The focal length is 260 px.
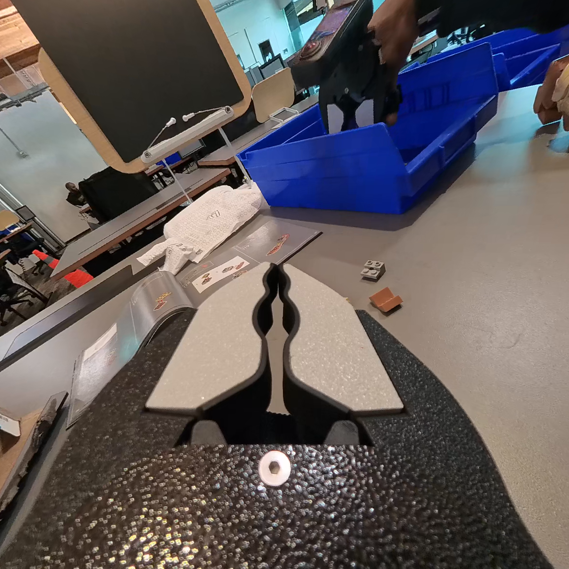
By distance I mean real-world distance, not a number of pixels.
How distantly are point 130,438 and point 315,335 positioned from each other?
0.054 m

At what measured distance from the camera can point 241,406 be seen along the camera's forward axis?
0.067 meters

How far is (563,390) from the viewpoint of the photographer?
133 millimetres

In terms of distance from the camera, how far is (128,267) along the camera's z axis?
1.836 feet

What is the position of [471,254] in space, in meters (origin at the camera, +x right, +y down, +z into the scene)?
(0.154, -0.025, 0.222)

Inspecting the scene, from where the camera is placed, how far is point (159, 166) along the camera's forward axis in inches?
141.59

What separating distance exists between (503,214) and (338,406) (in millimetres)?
273

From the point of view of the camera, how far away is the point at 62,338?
0.419 meters

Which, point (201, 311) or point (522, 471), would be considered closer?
point (201, 311)

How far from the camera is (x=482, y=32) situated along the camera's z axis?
3.157m

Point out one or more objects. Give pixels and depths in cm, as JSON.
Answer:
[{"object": "instruction booklet", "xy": [236, 264], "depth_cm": 36.4}, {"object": "tabletop", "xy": [473, 349], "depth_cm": 16.4}, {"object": "bin", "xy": [338, 179], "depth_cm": 32.6}]

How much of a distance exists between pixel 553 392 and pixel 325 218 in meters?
0.291

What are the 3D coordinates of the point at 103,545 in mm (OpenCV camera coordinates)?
(-28, 40, 39)

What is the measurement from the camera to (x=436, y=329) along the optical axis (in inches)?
7.20

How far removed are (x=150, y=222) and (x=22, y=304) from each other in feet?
13.466

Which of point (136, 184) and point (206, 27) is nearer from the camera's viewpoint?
point (206, 27)

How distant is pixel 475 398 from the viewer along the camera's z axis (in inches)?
5.69
